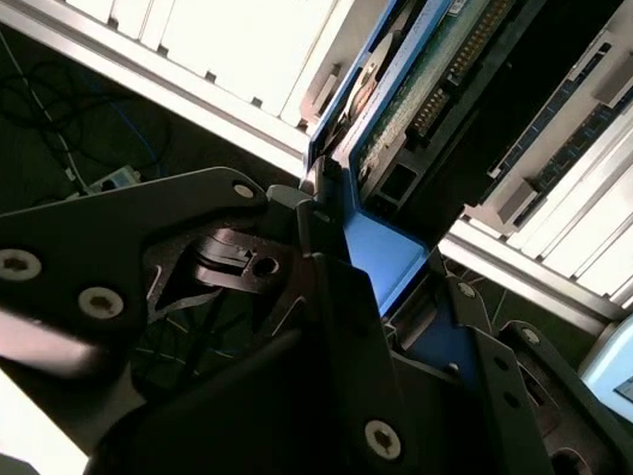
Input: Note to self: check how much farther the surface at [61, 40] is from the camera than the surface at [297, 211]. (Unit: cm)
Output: Roughly 24.4 centimetres
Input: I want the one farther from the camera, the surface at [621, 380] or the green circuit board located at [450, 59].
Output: The surface at [621, 380]
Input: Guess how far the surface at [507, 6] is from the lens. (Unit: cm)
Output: Roughly 11.3 centimetres
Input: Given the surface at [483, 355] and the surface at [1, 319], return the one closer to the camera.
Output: The surface at [1, 319]
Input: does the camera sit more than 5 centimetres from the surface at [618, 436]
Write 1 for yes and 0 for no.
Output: 1
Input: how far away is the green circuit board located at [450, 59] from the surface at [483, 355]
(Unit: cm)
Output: Roughly 7.5 centimetres
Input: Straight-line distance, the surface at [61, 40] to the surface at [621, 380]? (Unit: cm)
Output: Roughly 56.0 centimetres
